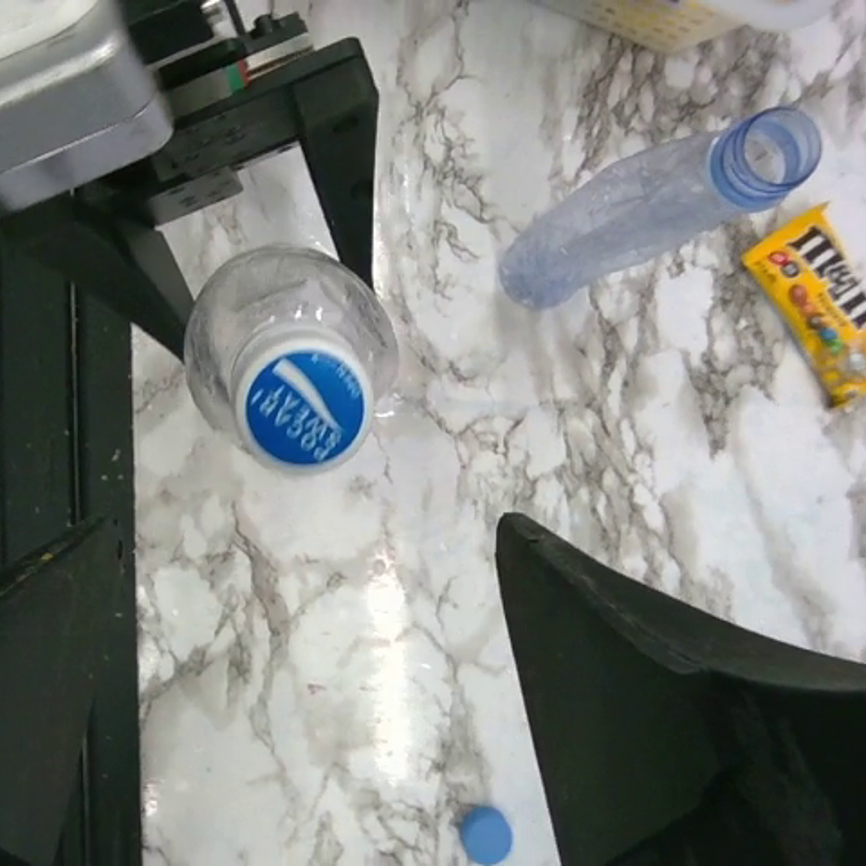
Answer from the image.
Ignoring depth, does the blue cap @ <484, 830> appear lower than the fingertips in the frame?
yes
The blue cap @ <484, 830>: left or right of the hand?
right
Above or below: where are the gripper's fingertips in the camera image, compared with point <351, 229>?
below
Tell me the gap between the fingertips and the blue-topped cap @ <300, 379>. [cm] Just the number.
3.2
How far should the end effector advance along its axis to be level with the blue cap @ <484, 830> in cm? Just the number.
1.4
